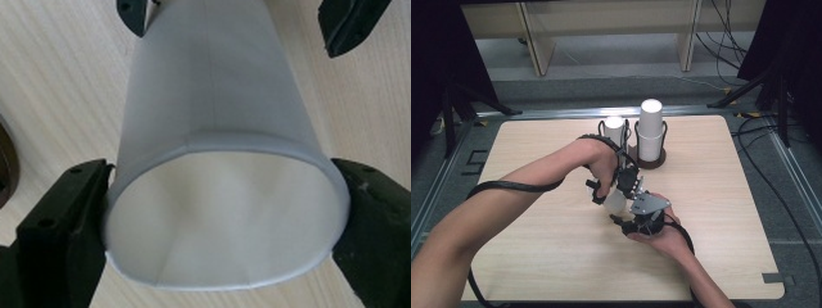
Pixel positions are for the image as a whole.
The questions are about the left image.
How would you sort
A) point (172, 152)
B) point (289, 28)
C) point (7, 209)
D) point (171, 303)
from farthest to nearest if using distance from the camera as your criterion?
point (171, 303), point (7, 209), point (289, 28), point (172, 152)

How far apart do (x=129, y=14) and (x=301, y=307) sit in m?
0.25

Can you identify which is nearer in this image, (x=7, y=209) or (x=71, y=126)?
(x=71, y=126)

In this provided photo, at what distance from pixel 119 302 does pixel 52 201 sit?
262mm

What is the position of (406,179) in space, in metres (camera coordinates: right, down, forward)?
(0.112, 0.014, 0.212)

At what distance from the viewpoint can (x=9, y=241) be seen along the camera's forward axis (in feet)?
0.93

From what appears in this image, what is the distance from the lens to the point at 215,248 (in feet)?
0.33

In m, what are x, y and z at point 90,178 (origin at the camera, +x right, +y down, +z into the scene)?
(-0.026, 0.005, 0.083)

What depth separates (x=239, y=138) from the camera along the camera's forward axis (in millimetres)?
65

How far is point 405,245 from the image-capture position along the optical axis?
68 mm

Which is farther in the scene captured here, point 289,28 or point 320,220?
point 289,28

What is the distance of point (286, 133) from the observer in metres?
0.07

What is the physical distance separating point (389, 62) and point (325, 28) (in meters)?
0.07

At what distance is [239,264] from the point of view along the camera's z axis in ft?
0.32

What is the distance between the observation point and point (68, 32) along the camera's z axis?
18.8 cm

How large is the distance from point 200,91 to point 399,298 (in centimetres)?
5.4

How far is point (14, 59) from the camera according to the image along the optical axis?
0.654 feet
